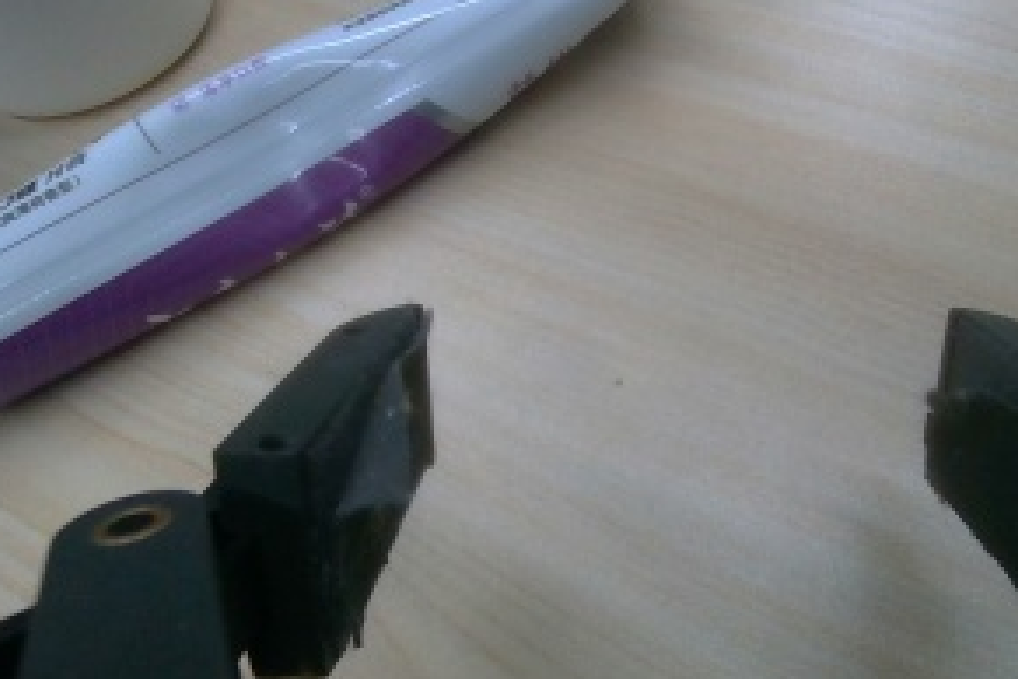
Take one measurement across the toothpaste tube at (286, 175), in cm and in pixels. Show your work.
Actual span: about 3.6 cm
Endpoints: (228, 68), (320, 237)
Span in pixels = sqrt((320 - 228)^2 + (237 - 68)^2) = 192 px
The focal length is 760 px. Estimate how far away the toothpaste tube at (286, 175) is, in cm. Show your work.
Depth = focal length * actual span / span in pixels = 760 * 3.6 / 192 = 14.2 cm
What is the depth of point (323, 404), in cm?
7.0
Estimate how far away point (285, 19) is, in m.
0.208
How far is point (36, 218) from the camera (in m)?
0.135
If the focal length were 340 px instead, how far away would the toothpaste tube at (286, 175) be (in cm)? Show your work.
Depth = focal length * actual span / span in pixels = 340 * 3.6 / 192 = 6.4 cm
